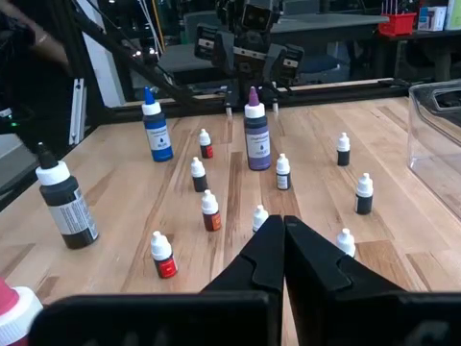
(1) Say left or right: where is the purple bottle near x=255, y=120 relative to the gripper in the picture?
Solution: left
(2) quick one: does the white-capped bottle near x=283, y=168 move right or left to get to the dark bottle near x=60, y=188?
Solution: left
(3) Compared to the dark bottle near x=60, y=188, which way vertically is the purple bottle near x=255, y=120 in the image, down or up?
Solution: up
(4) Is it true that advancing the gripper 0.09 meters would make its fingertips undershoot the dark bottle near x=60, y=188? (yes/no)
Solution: Yes.
